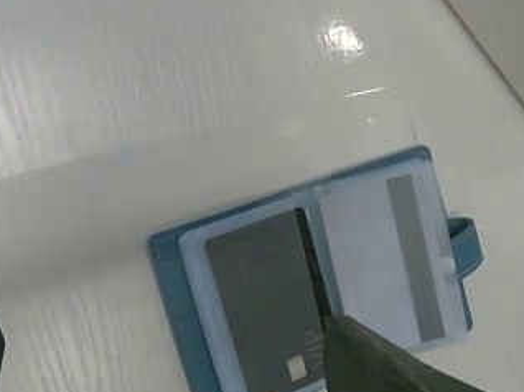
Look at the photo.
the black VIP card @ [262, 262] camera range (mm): 307
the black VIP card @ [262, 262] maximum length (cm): 8.4
